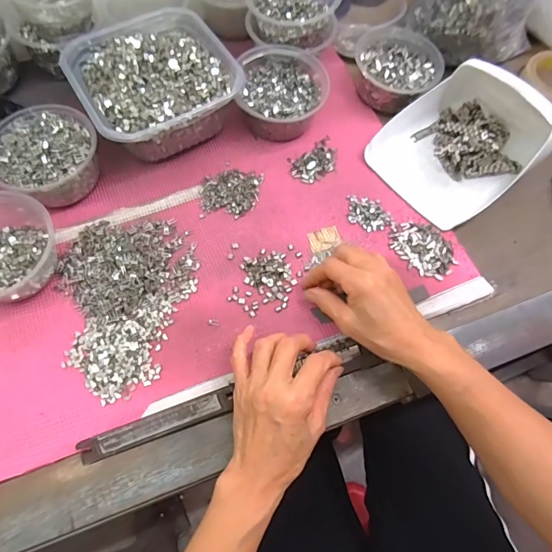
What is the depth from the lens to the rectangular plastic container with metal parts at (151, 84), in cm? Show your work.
Edges: (86, 113), (226, 47)
True span across the line of sight ≈ 18.9 cm
Span in pixels = sqrt((226 - 86)^2 + (113 - 47)^2) = 155 px
Focal length ≈ 410 px
Depth = focal length * true span / span in pixels = 410 * 18.9 / 155 = 50.0 cm
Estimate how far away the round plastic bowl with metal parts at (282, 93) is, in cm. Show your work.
Edges: (282, 45), (282, 141)
True span across the line of sight ≈ 12.0 cm
Span in pixels = 141 - 45 = 96 px
Depth = focal length * true span / span in pixels = 410 * 12.0 / 96 = 51.2 cm
